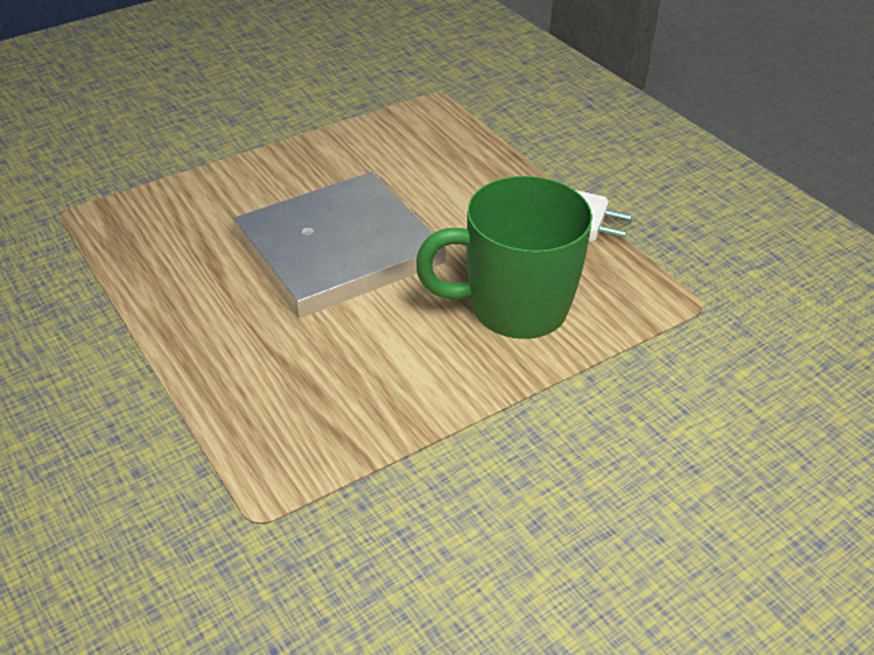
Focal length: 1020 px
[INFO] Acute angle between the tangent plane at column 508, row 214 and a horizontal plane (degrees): 87
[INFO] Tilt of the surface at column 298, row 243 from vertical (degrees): 90
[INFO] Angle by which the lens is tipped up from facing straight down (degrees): 47
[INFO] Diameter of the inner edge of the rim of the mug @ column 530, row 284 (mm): 71
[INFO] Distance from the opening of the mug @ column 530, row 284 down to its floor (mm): 70
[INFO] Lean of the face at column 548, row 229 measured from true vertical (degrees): 4
